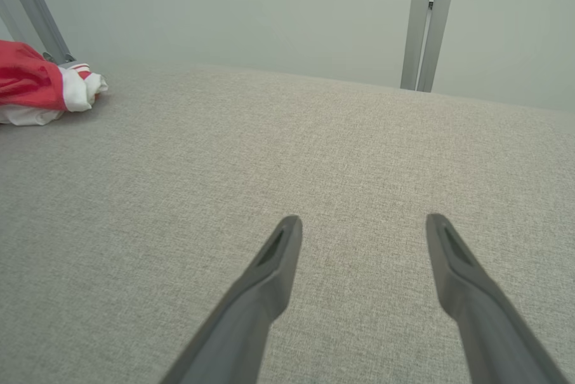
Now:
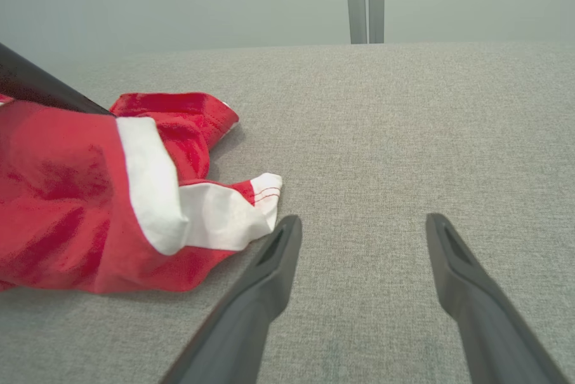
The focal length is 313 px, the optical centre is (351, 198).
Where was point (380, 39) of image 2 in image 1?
[427, 89]
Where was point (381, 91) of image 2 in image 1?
[441, 147]
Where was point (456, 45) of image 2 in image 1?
[509, 111]
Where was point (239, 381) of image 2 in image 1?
on the gripper
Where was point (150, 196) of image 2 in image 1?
moved
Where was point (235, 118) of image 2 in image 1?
moved
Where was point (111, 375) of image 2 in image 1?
hidden
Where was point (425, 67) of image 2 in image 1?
[481, 130]
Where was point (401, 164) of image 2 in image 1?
[460, 221]
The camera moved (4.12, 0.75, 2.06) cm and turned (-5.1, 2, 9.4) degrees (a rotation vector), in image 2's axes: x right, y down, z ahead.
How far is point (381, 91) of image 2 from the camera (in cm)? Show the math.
Same point in image 1: (441, 147)
Lens distortion: small
Corrected for the turn = (441, 147) rotated by (5.1, -2, -9.4) degrees = (419, 105)
Shift in x = 419 - 381 = 38 px
Pixels from centre = 419 - 351 = 68 px
Depth = (focal length * move right - pixels from centre * move ahead) / shift = (313 * 4.12 - 68 * 2.06) / 38 = (1289.56 - 140.08) / 38 = 1149.48 / 38 = 30.2 cm
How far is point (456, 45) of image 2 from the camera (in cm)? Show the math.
Same point in image 1: (509, 111)
Lens distortion: small
Corrected for the turn = (509, 111) rotated by (5.1, -2, -9.4) degrees = (482, 57)
Shift in x = 482 - 456 = 26 px
Pixels from centre = 482 - 351 = 131 px
Depth = (focal length * move right - pixels from centre * move ahead) / shift = (313 * 4.12 - 131 * 2.06) / 26 = (1289.56 - 269.86) / 26 = 1019.7 / 26 = 39.2 cm
